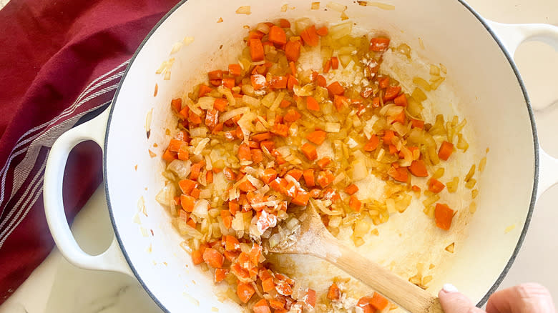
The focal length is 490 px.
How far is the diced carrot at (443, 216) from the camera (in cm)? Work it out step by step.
Opposite edges: (444, 203), (444, 230)
Physical size ≈ 2.0 cm
Size in pixels = 230 - 203 = 27 px
Distance from the camera = focal length * physical size / size in pixels = 490 * 2.0 / 27 = 36.3 cm
